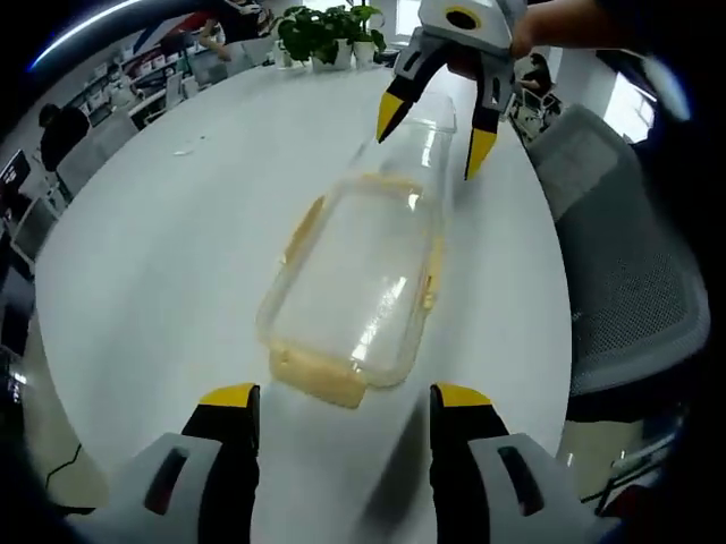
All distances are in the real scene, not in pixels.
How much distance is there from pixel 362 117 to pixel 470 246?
292mm

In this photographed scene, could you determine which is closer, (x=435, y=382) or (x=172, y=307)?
(x=435, y=382)

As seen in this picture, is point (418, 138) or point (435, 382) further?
point (418, 138)

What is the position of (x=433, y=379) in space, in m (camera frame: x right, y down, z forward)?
(0.051, 0.069, 0.141)

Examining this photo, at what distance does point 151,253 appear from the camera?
0.197 metres

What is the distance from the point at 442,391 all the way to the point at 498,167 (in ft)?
1.052

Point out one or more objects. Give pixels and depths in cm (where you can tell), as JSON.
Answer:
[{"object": "white table", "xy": [159, 248], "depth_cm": 20.0}, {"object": "food container", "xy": [354, 283], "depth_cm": 17.8}, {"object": "grey office chair", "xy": [618, 261]}]

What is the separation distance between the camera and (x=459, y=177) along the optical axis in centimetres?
25.3

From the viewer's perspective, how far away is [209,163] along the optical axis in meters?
0.281

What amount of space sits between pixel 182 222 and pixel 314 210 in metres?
0.172

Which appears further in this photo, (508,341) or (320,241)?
(320,241)

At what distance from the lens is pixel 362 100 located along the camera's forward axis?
15.51 inches

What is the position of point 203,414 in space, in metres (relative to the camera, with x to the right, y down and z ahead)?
(-0.059, 0.054, 0.067)

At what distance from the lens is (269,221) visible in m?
0.212

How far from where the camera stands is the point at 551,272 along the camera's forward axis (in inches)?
7.21

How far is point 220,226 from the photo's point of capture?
0.693 ft

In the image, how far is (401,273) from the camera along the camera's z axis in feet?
0.597

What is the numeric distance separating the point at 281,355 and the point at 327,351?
3.0cm
